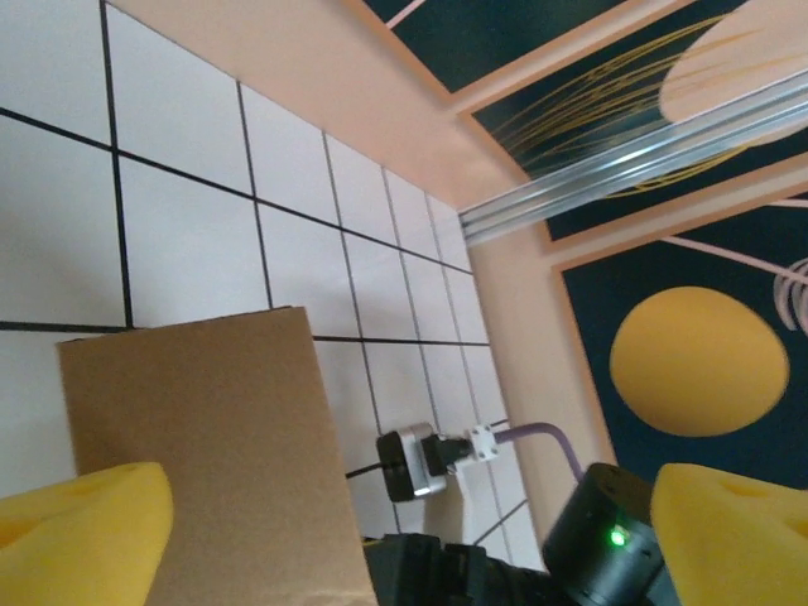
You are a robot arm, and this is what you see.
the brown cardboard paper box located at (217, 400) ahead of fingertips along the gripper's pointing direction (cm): 4
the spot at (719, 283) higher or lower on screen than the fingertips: higher
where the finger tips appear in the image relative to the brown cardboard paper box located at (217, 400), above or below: below
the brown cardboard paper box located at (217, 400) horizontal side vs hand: left
